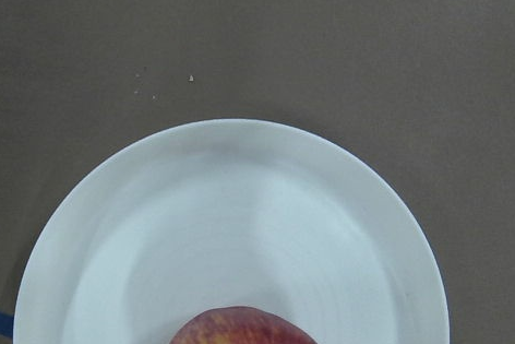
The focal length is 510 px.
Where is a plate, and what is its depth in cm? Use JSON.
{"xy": [219, 213], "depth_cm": 22.5}
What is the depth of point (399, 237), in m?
0.222
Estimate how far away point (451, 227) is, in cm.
23.4
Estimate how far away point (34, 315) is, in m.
0.219
